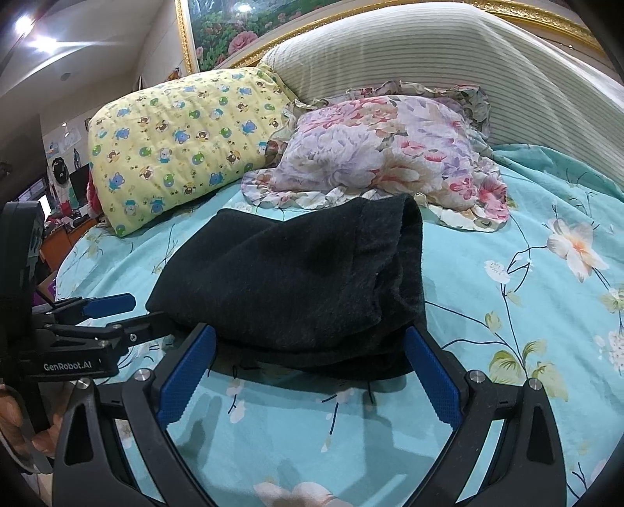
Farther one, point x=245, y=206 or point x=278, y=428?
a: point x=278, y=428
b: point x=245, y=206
b: point x=245, y=206
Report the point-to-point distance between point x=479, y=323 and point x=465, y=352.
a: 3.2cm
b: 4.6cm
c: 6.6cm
a: 3.2cm
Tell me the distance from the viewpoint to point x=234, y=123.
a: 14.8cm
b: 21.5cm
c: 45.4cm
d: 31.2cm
c: 45.4cm
